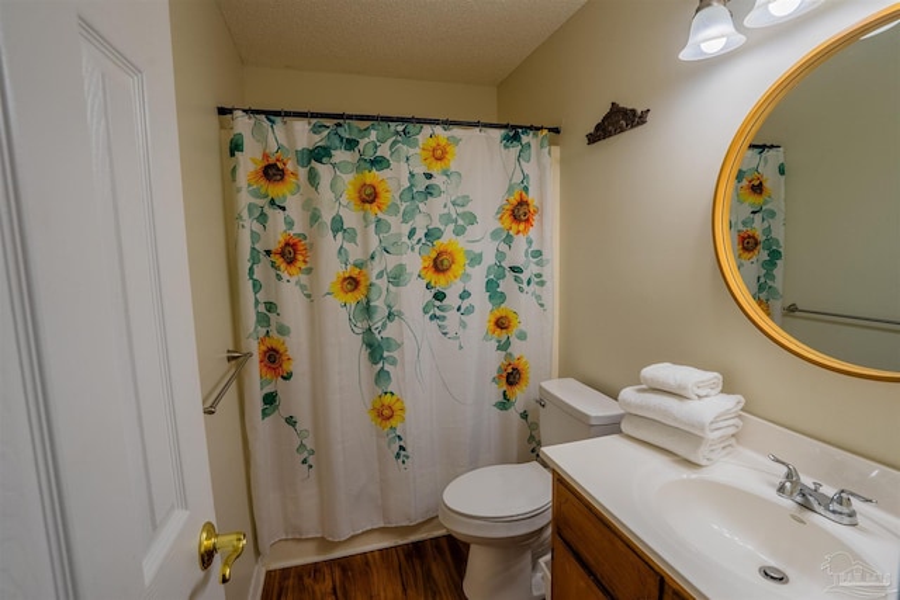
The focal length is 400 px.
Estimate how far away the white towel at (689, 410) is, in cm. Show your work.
Endpoints: (617, 401), (739, 414)
Actual span ≈ 33.5 cm
Apparent span = sqrt((739 - 617)^2 + (414 - 401)^2) = 123 px
Depth = focal length * actual span / apparent span = 400 * 33.5 / 123 = 108.9 cm
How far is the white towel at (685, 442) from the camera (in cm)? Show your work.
Endpoints: (620, 429), (733, 447)
Actual span ≈ 31.4 cm
Apparent span = sqrt((733 - 620)^2 + (447 - 429)^2) = 114 px
Depth = focal length * actual span / apparent span = 400 * 31.4 / 114 = 110.2 cm
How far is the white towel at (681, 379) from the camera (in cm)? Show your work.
Endpoints: (640, 372), (721, 390)
Actual span ≈ 23.7 cm
Apparent span = sqrt((721 - 640)^2 + (390 - 372)^2) = 83 px
Depth = focal length * actual span / apparent span = 400 * 23.7 / 83 = 114.2 cm
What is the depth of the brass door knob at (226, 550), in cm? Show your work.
Endpoints: (240, 531), (222, 584)
Actual span ≈ 9.4 cm
Apparent span = sqrt((240 - 222)^2 + (584 - 531)^2) = 56 px
Depth = focal length * actual span / apparent span = 400 * 9.4 / 56 = 67.1 cm
